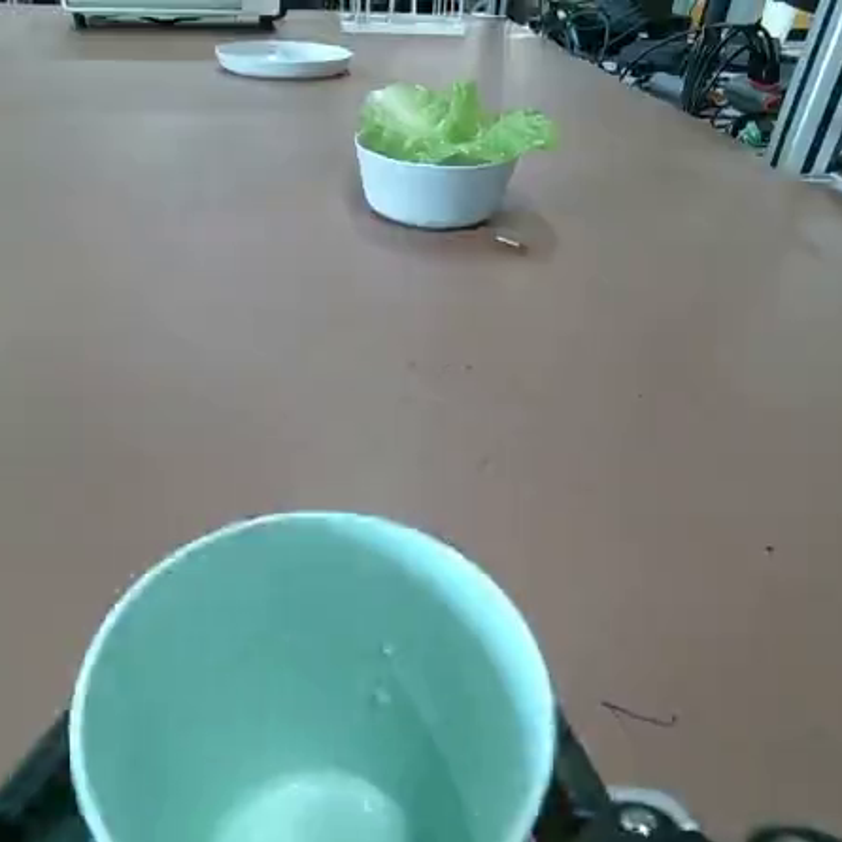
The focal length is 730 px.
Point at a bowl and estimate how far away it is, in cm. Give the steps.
Pixel: (429, 197)
Edge pixels: (361, 179), (500, 198)
Size in pixels = sqrt((500 - 361)^2 + (198 - 179)^2) = 140 px
Actual size ≈ 9.8 cm
Distance from the camera = focal length * actual size / size in pixels = 730 * 9.8 / 140 = 51.1 cm
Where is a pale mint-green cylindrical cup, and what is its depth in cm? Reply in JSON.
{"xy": [312, 703], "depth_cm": 16.3}
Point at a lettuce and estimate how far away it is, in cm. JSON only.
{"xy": [418, 123], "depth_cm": 54.4}
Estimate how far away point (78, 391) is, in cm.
33.1
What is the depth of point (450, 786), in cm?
15.3
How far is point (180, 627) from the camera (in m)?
0.138
